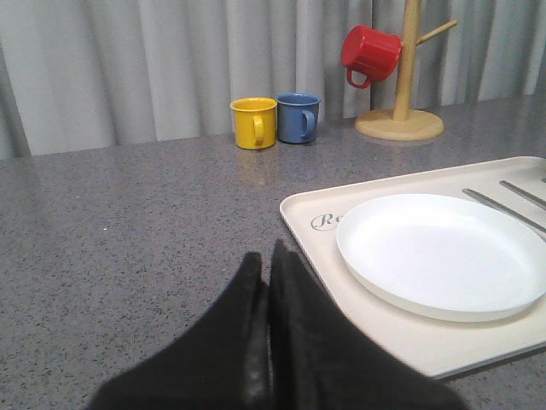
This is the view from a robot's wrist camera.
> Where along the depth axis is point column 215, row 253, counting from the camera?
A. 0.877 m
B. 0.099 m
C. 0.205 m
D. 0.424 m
D.
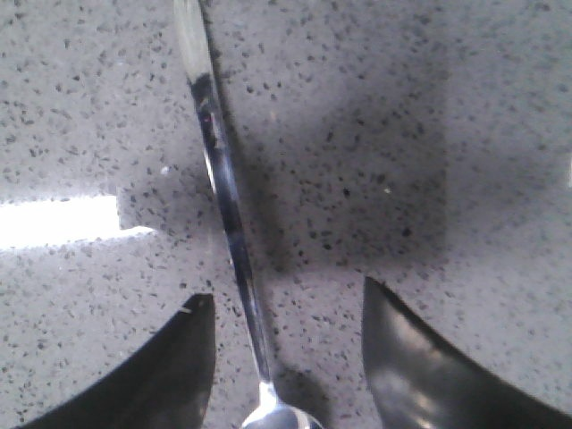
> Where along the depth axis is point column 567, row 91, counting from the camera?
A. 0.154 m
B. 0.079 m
A.
